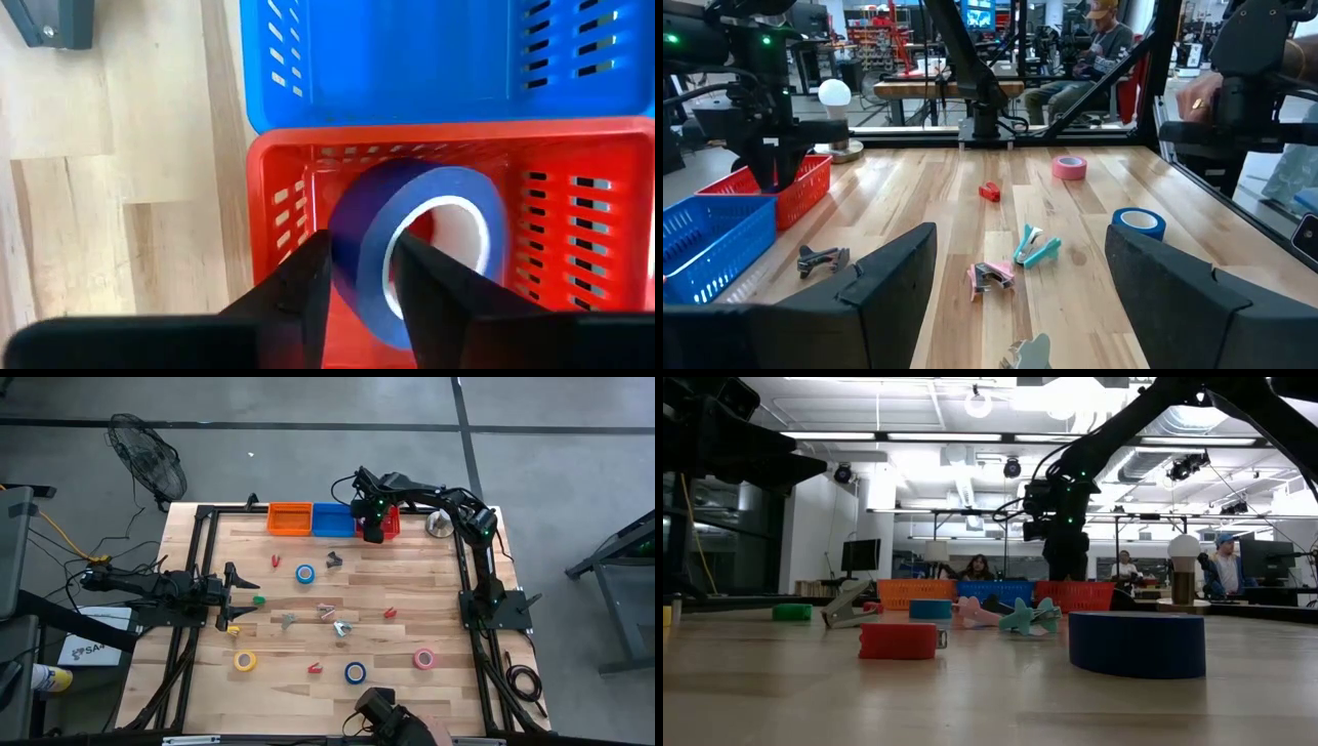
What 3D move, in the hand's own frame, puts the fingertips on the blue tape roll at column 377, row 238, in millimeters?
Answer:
1 millimetre to the right, 9 millimetres up, 14 millimetres back
